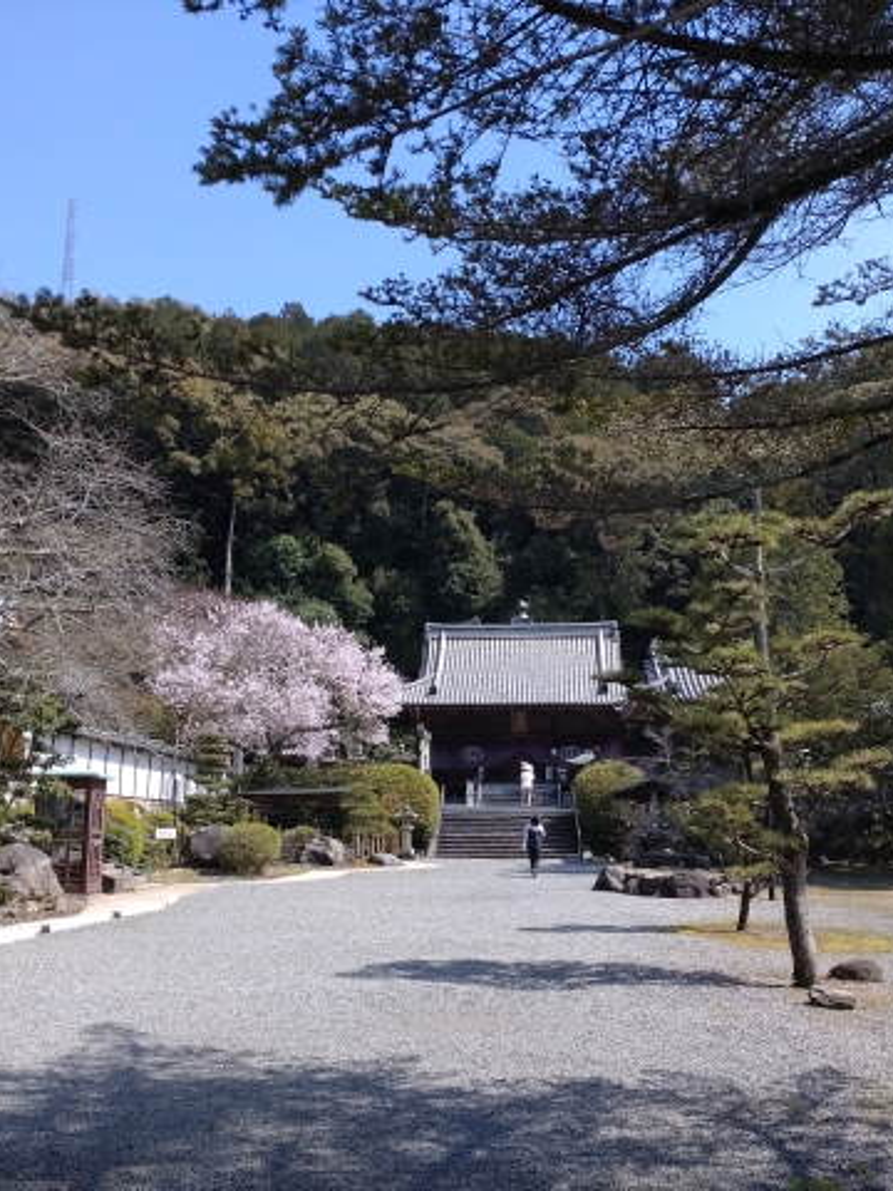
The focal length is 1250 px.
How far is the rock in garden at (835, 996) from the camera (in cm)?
812.9
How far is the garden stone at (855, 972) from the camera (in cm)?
918.0
